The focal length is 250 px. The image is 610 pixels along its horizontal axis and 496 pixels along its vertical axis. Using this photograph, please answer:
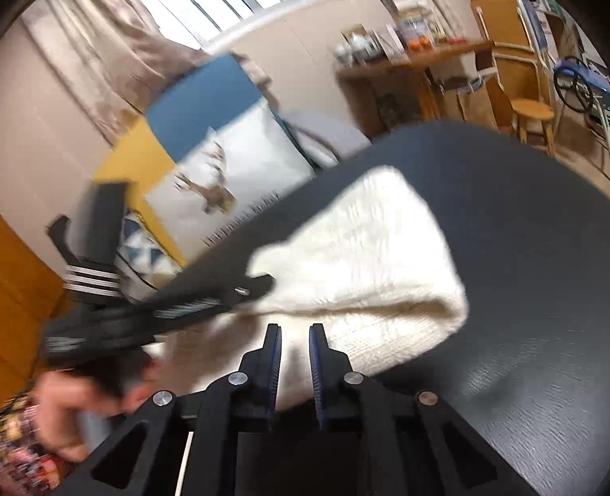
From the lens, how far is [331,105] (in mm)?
1016

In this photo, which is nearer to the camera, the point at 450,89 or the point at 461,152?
the point at 461,152

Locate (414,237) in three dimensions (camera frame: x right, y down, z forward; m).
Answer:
(0.070, -0.007, 0.148)

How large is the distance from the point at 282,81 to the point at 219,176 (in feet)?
1.937

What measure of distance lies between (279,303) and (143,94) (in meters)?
0.994

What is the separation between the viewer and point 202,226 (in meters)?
0.711

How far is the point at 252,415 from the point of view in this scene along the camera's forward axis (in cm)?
6.4

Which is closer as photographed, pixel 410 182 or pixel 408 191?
pixel 408 191

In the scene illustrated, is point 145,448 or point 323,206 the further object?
point 323,206

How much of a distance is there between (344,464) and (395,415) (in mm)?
81

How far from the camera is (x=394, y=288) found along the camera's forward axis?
133 mm

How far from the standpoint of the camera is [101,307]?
98 mm

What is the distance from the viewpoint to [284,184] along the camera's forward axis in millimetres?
705

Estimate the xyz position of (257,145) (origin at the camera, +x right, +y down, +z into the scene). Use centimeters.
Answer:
(-13.6, -30.0, 66.6)

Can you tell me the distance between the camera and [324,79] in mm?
935

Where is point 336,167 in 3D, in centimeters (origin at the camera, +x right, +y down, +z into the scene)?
(4.5, -11.3, 33.3)

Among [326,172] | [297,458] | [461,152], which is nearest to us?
[297,458]

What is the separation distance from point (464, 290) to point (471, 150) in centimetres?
18.3

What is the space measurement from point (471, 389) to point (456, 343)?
1.22 inches

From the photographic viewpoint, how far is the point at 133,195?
74.4cm

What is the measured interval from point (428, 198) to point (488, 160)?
3.65 inches

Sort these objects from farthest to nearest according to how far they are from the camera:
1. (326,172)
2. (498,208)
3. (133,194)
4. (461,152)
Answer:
1. (133,194)
2. (326,172)
3. (461,152)
4. (498,208)

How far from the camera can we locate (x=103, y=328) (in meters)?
0.088
